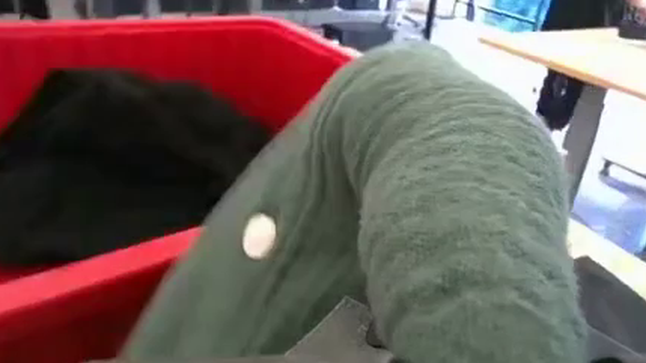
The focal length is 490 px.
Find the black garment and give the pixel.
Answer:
[109, 170]

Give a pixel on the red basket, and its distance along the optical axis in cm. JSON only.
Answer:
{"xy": [80, 292], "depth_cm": 19.0}

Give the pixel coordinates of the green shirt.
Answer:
[455,214]

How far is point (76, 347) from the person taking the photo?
0.209 metres

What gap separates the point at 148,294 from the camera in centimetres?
20.9

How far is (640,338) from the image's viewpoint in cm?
35.1

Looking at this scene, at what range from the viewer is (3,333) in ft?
0.593
